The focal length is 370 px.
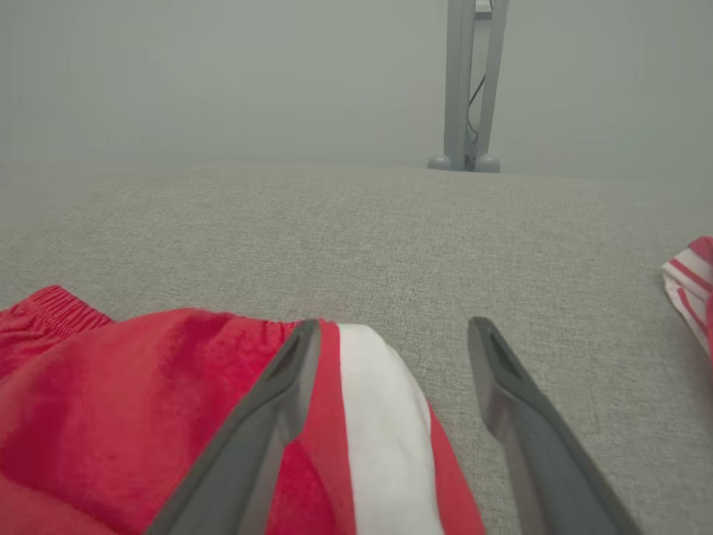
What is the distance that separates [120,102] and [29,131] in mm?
250

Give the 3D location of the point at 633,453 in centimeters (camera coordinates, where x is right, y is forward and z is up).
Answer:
(10.2, 12.0, -6.9)

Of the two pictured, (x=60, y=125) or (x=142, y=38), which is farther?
(x=60, y=125)

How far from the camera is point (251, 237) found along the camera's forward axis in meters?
0.255

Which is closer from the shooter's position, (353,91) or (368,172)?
(368,172)

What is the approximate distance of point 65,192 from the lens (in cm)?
35.4

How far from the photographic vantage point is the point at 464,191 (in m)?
0.284

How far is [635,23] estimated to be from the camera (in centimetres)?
41.3

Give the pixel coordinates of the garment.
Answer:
(99, 408)

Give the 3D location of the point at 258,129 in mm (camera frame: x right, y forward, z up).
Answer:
(-159, 637, 225)

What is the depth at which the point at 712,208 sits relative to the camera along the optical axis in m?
0.237

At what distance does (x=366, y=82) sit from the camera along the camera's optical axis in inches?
21.41

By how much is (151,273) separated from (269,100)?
0.445m

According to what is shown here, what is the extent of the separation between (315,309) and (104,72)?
0.671 metres

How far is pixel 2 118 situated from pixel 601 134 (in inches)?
41.52

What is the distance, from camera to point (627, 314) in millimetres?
168

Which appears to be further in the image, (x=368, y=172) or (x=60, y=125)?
(x=60, y=125)

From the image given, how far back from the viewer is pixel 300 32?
523 millimetres
